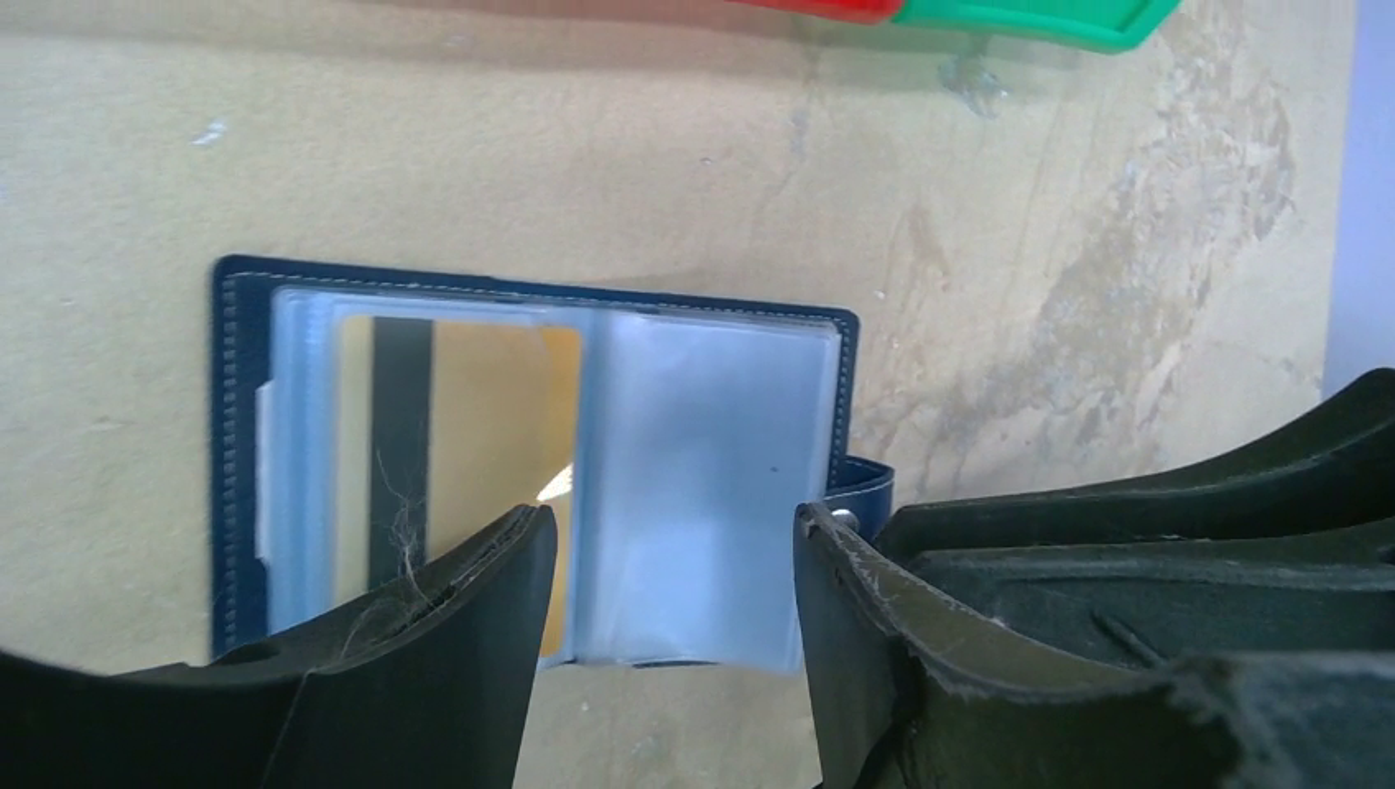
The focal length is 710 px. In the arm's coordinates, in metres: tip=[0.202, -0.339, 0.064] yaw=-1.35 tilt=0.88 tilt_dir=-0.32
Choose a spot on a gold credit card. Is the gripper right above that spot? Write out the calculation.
Gold credit card: at (458, 387)
Going straight down, the gripper lands at: (593, 483)
Gap right in the picture: about -0.033 m
Gap up in the picture: about 0.026 m
Picture right, in the arm's axes = (cos(yaw), sin(yaw)) = (cos(-1.35), sin(-1.35)) = (0.219, -0.976)
Picture up, in the arm's axes = (-sin(yaw), cos(yaw)) = (0.976, 0.219)
Move = gap right * picture right + gap up * picture up = -0.033 * (0.219, -0.976) + 0.026 * (0.976, 0.219) = (0.018, 0.038) m
Target = tip + move = (0.202, -0.339) + (0.018, 0.038) = (0.220, -0.301) m
Length of the move = sqrt(0.018^2 + 0.038^2) = 0.042 m
Lined up (within 0.02 m)? 0.042 >= 0.02, so no
